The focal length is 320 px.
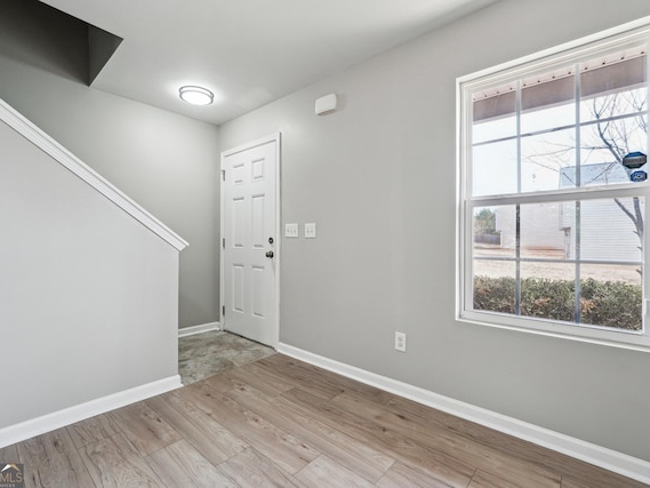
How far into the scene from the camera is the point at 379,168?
7.64 ft

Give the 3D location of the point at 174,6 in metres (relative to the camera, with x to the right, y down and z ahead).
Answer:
(-0.88, -1.39, 1.87)

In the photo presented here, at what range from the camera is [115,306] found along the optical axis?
2.01 metres

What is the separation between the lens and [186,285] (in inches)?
139

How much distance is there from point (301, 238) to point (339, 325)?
83cm

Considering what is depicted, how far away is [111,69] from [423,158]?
8.29ft

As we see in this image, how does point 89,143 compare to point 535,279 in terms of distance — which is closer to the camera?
point 535,279

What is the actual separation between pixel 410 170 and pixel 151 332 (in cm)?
206

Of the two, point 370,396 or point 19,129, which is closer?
point 19,129

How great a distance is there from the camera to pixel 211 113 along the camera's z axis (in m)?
3.42

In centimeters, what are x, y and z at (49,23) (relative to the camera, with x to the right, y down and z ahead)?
(-237, -190, 272)

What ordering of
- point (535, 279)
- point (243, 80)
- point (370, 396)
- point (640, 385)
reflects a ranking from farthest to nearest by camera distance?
point (243, 80), point (370, 396), point (535, 279), point (640, 385)

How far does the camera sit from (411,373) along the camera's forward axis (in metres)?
2.18

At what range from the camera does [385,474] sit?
58.5 inches

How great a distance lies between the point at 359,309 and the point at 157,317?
1.44 m

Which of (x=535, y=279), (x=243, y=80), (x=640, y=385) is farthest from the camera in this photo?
(x=243, y=80)

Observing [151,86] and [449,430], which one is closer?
[449,430]

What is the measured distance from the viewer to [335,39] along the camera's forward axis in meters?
2.18

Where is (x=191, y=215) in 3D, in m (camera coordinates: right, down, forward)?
(-1.50, -0.32, 3.58)

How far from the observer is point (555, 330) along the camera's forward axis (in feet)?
5.63

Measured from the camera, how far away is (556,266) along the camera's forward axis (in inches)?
68.5

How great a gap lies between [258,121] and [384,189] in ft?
5.52

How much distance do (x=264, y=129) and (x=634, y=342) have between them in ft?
10.1
